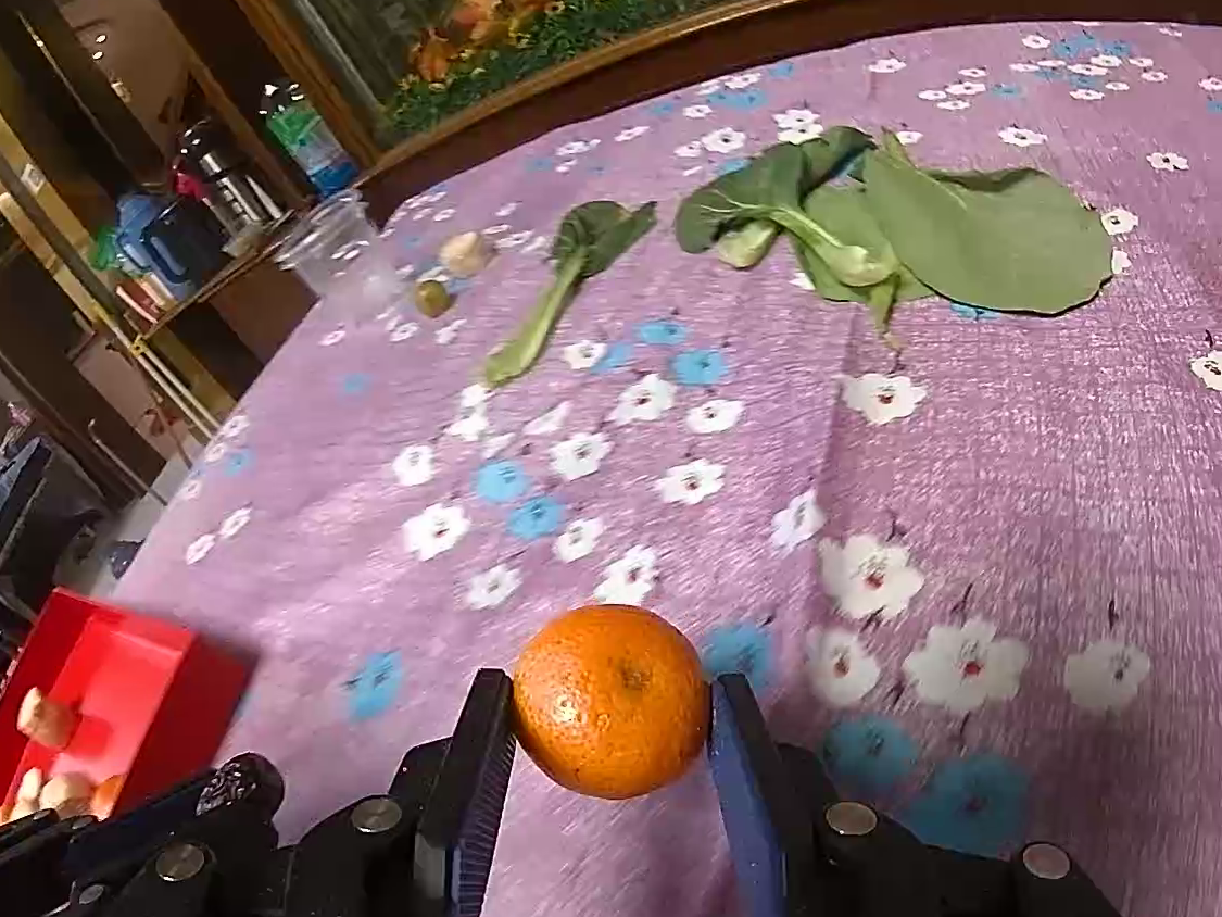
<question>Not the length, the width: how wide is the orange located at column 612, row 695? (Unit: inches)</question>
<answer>1.3 inches</answer>
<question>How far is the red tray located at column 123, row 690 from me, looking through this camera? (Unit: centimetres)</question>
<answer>28.4 centimetres</answer>
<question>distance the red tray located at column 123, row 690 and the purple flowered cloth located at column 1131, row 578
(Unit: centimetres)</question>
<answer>42.7 centimetres</answer>
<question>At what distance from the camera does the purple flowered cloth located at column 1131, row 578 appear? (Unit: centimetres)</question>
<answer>12.1 centimetres</answer>
